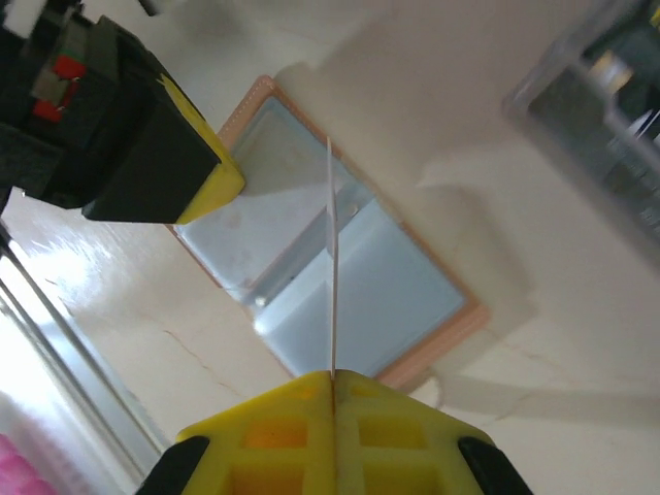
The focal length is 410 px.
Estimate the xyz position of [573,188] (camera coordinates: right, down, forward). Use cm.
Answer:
(9.8, -2.4, 16.1)

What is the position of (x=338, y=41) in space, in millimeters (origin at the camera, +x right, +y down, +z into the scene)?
(5, -96, 187)

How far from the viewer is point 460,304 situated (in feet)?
0.595

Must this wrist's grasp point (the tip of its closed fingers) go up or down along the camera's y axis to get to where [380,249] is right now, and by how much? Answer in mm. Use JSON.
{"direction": "up", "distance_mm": 33}

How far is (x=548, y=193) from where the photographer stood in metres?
0.164

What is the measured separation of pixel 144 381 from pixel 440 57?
10.47 inches

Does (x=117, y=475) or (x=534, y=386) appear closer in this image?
(x=534, y=386)

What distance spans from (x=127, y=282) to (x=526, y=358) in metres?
0.239

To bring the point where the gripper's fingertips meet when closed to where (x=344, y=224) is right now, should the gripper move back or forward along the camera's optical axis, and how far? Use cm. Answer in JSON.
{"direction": "forward", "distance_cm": 9.9}

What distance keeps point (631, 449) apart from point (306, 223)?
0.559ft

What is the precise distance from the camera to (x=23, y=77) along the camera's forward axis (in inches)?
4.34

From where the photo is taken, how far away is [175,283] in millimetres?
250

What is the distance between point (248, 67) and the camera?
0.207 m

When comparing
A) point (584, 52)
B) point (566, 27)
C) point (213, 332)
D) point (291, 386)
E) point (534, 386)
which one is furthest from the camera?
point (213, 332)

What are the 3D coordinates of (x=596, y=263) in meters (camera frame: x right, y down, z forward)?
(0.108, 0.006, 0.162)

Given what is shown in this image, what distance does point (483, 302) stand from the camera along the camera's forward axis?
0.594 ft

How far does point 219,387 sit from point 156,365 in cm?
5.1

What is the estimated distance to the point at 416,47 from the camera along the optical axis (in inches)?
6.88

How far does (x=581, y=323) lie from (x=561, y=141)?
75 millimetres

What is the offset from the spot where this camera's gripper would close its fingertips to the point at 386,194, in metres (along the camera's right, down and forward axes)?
(0.026, -0.059, 0.096)

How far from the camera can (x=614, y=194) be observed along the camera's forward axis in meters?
0.150

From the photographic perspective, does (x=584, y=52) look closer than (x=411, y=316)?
Yes

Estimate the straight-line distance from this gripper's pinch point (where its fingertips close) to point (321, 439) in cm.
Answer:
3.2

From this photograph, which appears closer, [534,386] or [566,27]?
[566,27]

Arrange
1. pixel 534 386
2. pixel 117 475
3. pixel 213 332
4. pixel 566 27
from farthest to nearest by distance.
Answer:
pixel 117 475, pixel 213 332, pixel 534 386, pixel 566 27

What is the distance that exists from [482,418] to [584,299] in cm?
7.2

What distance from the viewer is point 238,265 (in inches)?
8.60
